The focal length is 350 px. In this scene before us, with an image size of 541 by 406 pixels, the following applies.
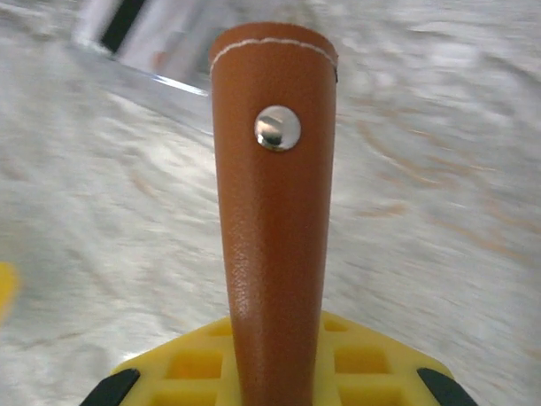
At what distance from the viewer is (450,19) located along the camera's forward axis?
0.18 m

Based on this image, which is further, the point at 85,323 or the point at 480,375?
the point at 85,323

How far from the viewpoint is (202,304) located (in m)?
0.18

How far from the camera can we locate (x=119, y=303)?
0.635 feet

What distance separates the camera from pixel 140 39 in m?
0.16

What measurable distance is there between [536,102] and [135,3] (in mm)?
198

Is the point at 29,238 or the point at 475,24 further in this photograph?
the point at 29,238

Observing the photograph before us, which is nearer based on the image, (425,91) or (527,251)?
(527,251)

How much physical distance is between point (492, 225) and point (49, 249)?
0.24 meters

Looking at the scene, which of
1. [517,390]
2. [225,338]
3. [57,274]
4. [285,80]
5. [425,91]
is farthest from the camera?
[57,274]

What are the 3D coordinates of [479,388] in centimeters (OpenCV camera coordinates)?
(9.4, 8.3, 15.3)

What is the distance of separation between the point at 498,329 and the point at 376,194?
82 mm

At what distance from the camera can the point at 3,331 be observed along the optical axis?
0.670ft

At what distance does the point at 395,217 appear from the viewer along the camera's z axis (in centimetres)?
17.3

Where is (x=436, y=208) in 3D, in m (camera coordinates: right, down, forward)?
(0.082, 0.003, 0.170)

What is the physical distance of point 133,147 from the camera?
8.23 inches

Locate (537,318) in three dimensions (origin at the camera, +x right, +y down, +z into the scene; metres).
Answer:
(0.120, 0.052, 0.154)

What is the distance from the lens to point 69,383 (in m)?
0.19

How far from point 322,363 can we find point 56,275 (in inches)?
7.68

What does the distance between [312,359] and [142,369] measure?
0.106ft

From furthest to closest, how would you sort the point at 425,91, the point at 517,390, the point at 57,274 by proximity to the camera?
the point at 57,274, the point at 425,91, the point at 517,390

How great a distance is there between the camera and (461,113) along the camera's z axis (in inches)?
6.90

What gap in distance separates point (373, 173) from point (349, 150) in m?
0.02
